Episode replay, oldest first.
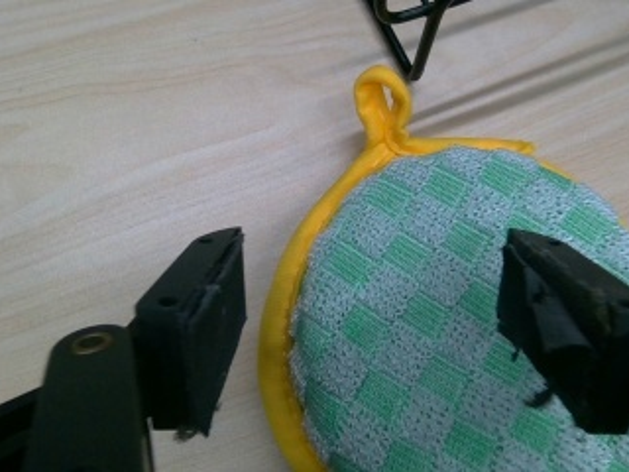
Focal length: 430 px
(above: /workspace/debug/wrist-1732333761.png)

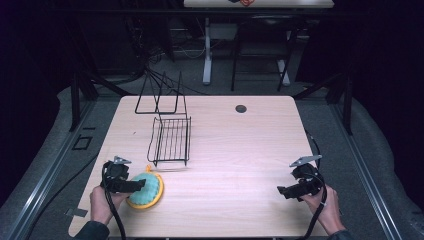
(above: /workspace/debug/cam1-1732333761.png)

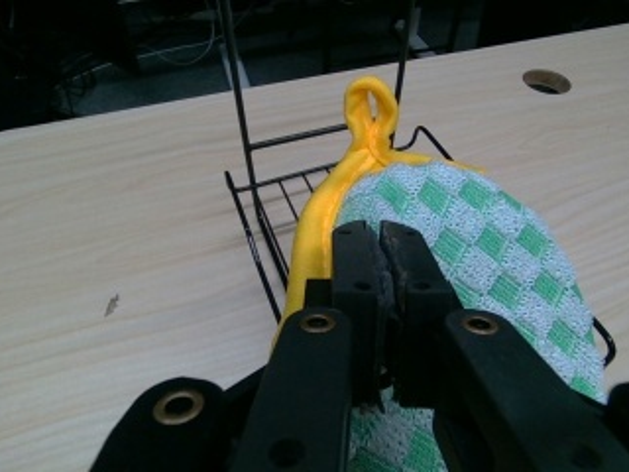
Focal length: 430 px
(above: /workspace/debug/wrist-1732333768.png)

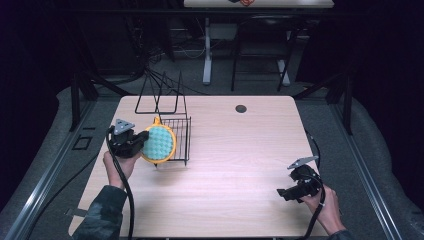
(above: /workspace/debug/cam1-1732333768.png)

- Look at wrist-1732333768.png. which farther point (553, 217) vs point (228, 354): point (553, 217)
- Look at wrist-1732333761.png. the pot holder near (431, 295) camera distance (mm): 108
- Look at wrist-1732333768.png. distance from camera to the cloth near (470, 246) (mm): 125
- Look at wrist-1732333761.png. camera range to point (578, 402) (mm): 68
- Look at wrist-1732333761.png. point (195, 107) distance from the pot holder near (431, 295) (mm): 106
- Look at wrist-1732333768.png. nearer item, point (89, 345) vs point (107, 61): point (89, 345)
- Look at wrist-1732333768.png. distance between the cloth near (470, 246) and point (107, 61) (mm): 1856
